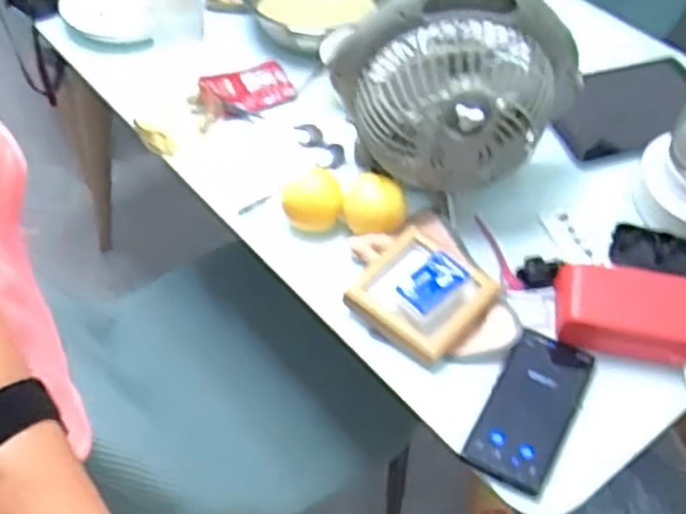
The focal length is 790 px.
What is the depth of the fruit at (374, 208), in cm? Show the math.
Opposite edges: (342, 205), (407, 205)
True size ≈ 7.4 cm
Size in pixels = 407 - 342 = 65 px
Depth = focal length × true size / size in pixels = 790 × 7.4 / 65 = 89.9 cm
